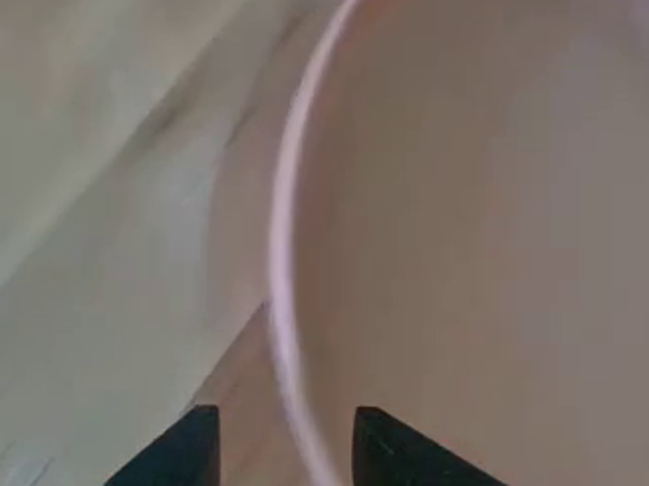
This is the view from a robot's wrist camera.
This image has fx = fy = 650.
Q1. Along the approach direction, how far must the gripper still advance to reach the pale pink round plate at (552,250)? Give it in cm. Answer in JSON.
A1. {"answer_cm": 7.3}

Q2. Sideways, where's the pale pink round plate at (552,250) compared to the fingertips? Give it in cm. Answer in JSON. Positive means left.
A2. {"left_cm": -7.5}

